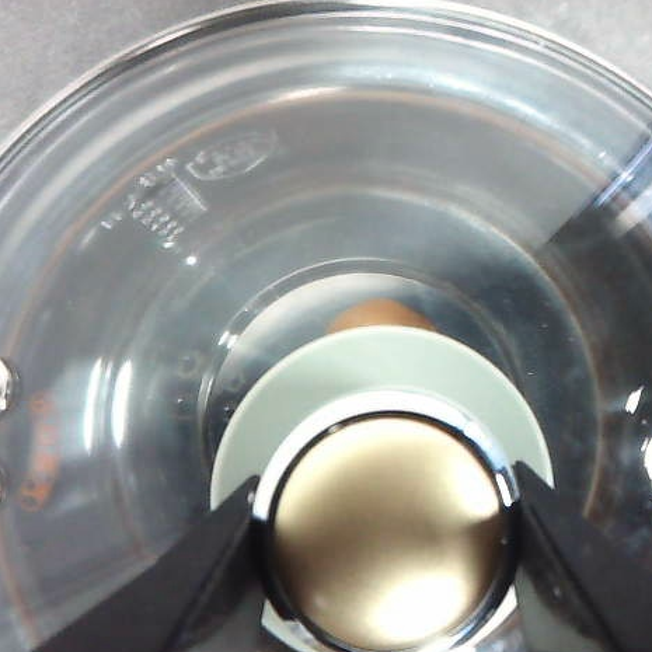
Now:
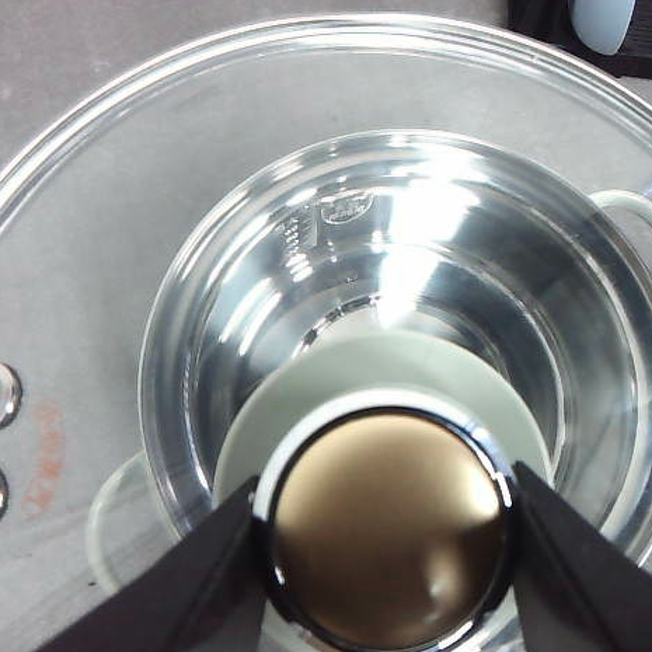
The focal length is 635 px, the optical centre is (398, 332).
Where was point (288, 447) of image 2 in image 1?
moved
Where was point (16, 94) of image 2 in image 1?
out of view
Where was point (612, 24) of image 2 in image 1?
out of view
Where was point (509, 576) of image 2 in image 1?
on the gripper
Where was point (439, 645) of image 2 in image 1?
moved
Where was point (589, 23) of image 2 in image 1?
out of view
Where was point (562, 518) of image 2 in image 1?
on the gripper
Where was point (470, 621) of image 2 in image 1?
moved
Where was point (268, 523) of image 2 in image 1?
on the gripper
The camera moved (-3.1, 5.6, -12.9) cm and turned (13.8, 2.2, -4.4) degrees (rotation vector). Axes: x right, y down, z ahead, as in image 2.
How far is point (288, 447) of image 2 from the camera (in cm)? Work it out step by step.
Match in image 1: it moved, so can't triangulate
Depth by eye ≈ 10.4 cm
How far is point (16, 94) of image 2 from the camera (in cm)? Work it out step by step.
Match in image 1: out of view, so can't triangulate
Depth by eye ≈ 44.5 cm
